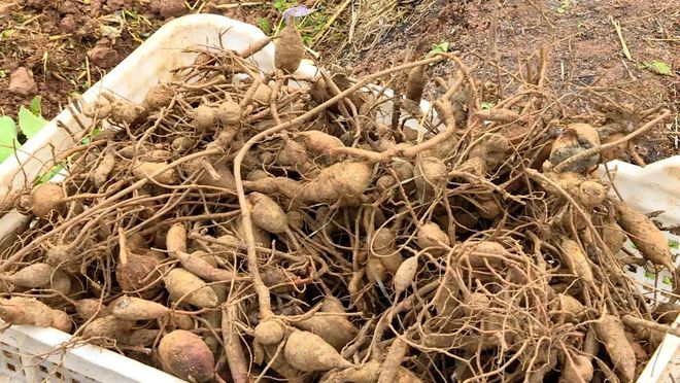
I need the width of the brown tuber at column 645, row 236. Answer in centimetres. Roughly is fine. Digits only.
2
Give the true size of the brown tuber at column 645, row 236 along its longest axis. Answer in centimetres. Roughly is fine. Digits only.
7
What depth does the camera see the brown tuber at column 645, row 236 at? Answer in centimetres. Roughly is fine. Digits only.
100
